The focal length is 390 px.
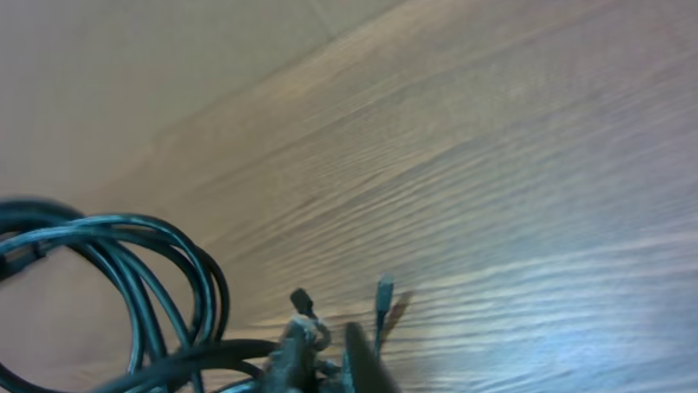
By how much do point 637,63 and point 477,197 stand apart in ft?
0.52

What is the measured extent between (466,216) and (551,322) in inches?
3.82

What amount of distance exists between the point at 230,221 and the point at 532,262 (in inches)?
12.81

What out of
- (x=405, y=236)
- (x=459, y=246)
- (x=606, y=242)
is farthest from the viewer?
(x=405, y=236)

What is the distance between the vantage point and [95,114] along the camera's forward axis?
62.0 centimetres

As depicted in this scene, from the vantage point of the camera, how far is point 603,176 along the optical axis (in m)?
0.28

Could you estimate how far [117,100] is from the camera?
1.968 feet

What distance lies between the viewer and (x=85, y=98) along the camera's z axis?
594 mm

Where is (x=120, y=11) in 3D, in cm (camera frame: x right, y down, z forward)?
(-29.8, -24.1, 48.5)

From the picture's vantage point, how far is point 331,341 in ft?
1.03

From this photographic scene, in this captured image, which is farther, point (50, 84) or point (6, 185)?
point (6, 185)

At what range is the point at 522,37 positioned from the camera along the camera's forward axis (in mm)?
371

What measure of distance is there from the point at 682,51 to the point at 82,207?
2.771 ft

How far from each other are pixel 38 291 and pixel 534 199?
2.456 ft

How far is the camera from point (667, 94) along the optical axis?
0.28 m

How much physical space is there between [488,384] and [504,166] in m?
0.16

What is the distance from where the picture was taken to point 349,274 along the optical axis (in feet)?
1.10

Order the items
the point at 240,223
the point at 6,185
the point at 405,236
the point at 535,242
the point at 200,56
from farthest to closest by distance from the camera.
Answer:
1. the point at 6,185
2. the point at 200,56
3. the point at 240,223
4. the point at 405,236
5. the point at 535,242

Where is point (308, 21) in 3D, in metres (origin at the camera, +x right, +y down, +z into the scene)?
(-0.055, -0.235, 0.515)

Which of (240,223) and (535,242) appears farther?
(240,223)

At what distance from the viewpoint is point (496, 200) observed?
1.000 feet

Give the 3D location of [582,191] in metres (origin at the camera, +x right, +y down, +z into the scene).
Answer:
(0.165, -0.004, 0.277)

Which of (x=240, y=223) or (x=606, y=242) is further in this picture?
(x=240, y=223)
